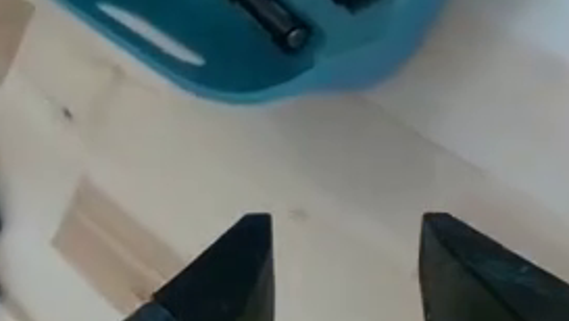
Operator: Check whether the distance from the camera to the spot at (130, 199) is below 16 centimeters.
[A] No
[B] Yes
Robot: [A] No
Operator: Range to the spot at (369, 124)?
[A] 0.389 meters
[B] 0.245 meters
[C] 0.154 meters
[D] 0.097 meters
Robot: [B] 0.245 meters
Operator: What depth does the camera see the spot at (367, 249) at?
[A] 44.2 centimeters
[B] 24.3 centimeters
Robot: [B] 24.3 centimeters
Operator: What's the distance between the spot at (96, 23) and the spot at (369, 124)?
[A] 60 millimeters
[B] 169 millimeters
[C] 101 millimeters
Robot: [C] 101 millimeters
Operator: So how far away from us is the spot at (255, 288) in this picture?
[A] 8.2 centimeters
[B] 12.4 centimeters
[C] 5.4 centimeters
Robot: [A] 8.2 centimeters
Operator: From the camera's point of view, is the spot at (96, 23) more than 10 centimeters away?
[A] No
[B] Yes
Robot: [B] Yes
